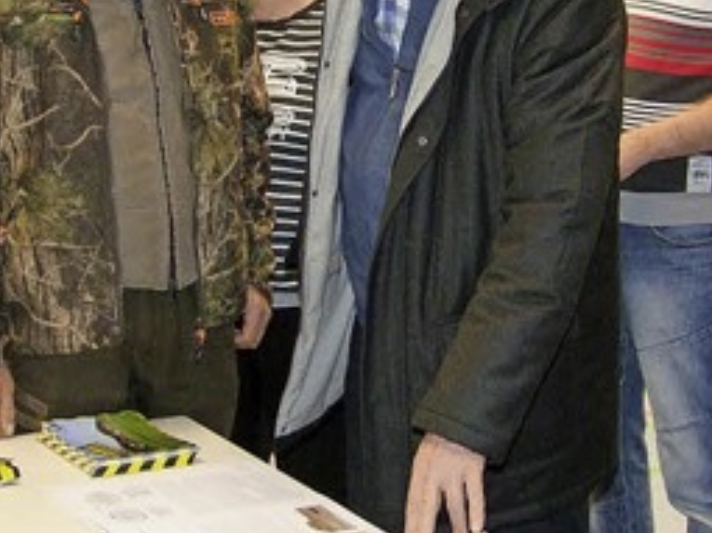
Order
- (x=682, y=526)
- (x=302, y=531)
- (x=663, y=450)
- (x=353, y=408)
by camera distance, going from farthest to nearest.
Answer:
(x=682, y=526)
(x=663, y=450)
(x=353, y=408)
(x=302, y=531)

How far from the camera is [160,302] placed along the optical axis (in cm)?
220

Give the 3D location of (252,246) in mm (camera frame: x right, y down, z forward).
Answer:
(-157, -30, 2351)

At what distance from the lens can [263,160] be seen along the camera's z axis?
2.36 m

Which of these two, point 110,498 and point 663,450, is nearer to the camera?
point 110,498

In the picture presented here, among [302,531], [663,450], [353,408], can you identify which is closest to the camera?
[302,531]

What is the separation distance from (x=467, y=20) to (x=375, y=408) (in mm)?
469

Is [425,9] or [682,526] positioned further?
[682,526]

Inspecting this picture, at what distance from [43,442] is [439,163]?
619 millimetres

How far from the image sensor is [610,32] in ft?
5.59

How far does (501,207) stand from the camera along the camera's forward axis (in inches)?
68.1

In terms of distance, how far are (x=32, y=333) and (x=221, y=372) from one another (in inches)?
12.0

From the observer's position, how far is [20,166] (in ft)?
6.84

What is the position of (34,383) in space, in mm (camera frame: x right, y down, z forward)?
(-442, 162, 2150)

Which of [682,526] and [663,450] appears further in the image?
[682,526]

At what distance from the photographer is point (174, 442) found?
1.88 meters

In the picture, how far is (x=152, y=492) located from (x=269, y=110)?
0.80 m

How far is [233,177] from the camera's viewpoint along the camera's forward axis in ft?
7.35

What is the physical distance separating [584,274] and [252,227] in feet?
2.42

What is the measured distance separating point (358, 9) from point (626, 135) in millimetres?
704

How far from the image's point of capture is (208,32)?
2201 millimetres

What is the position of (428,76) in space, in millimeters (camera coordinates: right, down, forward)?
(82, -213, 1714)

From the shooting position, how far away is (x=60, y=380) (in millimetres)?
2138
